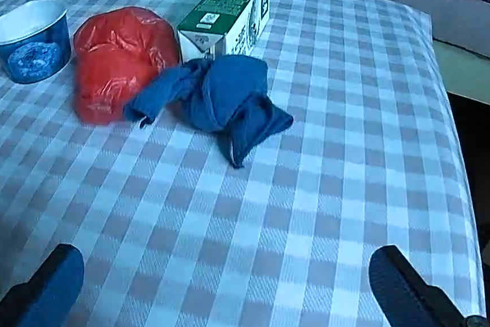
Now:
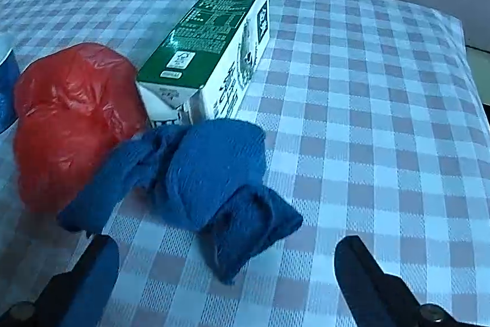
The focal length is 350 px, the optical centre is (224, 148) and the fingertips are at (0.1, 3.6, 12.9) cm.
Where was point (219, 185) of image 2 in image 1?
[236, 93]
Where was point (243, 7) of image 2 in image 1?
out of view
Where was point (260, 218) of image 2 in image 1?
[264, 116]
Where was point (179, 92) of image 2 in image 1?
[209, 37]
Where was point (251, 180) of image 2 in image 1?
[258, 91]
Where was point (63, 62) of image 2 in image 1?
[118, 17]
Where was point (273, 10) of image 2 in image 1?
out of view
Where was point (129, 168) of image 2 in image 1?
[175, 81]
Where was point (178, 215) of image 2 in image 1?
[208, 113]
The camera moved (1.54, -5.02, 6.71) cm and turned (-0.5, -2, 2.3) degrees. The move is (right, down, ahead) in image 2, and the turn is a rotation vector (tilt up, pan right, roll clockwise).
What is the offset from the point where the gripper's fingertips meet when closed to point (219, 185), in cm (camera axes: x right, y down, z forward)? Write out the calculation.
Same point in image 1: (236, 93)
Lens distortion: small
Corrected for the turn = (236, 93) rotated by (0.5, 2, -2.3) degrees = (246, 89)
Disparity in y = 89 - 185 = -96 px
Pixels from centre = 89 - 148 = -59 px
Depth = (focal length * move down - pixels from centre * move ahead) / disparity = (350 * (-5.02) - (-59) * 6.71) / (-96) = (-1757 - (-395.89)) / (-96) = -1361.11 / (-96) = 14.2 cm
Right of the camera = (x - centre x) * depth / focal length = (219 - 224) * 14.2 / 350 = -0.2 cm
Down from the camera = (y - centre y) * depth / focal length = (185 - 148) * 14.2 / 350 = 1.5 cm
Offset = (right, down, depth) - fingertips = (-0.2, 1.5, 14.2) - (0.1, 3.6, 12.9) = (-0.3, -2.1, 1.3) cm
Between the fingers? no
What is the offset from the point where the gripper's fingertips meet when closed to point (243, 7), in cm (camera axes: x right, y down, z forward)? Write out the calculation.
Same point in image 1: out of view, so can't triangulate
Depth: about 20.4 cm
Right of the camera: about 1.2 cm
Down from the camera: about -8.7 cm
Offset = (right, down, depth) - fingertips = (1.2, -8.7, 20.4) - (0.1, 3.6, 12.9) = (1.1, -12.3, 7.5) cm
Between the fingers? no
